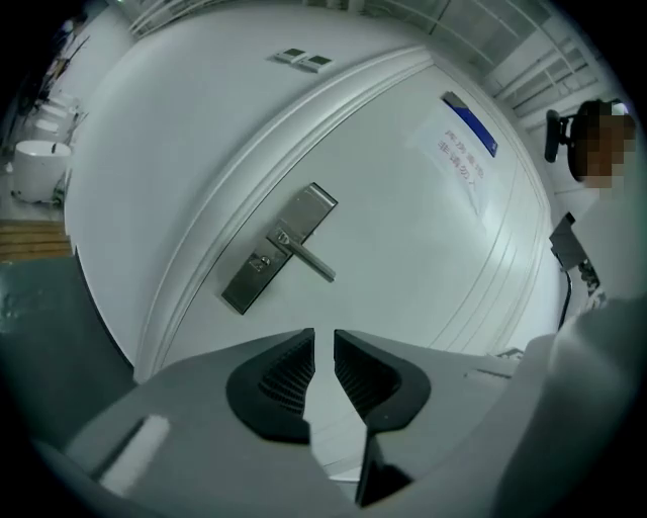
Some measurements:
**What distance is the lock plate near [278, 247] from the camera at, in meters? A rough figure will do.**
The camera is 0.26 meters from the lock plate near [278, 247].

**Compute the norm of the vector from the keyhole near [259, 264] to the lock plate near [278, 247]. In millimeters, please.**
Straight line: 47 millimeters.

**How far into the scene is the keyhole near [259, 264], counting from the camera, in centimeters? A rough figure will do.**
The depth is 26 centimeters.

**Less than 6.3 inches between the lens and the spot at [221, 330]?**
no

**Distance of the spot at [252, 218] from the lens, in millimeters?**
Close to 260 millimeters.

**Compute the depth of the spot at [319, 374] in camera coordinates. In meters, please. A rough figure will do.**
Around 0.28 meters.

